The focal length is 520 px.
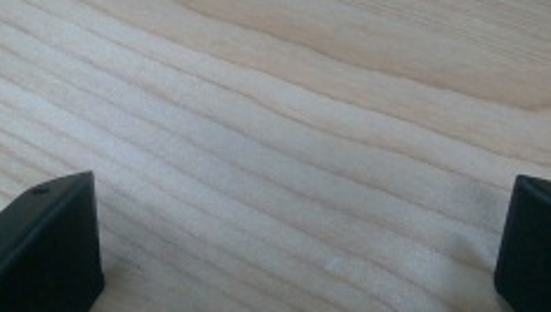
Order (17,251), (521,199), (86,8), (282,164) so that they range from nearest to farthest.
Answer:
(17,251)
(521,199)
(282,164)
(86,8)

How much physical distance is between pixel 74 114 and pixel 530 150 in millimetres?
107

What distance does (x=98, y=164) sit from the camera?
0.376 feet

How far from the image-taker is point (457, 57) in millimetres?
134

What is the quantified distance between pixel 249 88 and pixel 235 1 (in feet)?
0.098

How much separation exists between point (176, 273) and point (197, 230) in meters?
0.010

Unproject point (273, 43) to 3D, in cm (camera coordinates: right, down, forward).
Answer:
(-0.1, -2.9, 13.4)

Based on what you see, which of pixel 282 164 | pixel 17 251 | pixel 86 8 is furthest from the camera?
pixel 86 8

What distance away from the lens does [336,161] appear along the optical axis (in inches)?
4.62

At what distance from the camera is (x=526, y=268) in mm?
85

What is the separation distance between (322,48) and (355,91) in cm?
1.5

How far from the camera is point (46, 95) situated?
0.123 m

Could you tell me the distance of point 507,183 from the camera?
116 mm

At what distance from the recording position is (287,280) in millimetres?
103

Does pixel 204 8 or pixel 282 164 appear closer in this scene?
pixel 282 164

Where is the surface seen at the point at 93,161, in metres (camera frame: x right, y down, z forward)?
(-0.041, 0.001, 0.115)

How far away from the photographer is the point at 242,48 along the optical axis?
0.436ft

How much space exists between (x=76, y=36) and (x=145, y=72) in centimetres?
2.2

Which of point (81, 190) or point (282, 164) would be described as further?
point (282, 164)

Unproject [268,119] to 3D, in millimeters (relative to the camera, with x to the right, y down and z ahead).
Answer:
(-2, -9, 122)

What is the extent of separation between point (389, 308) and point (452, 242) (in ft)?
0.067

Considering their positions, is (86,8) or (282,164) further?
(86,8)

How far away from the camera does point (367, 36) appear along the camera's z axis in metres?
0.136
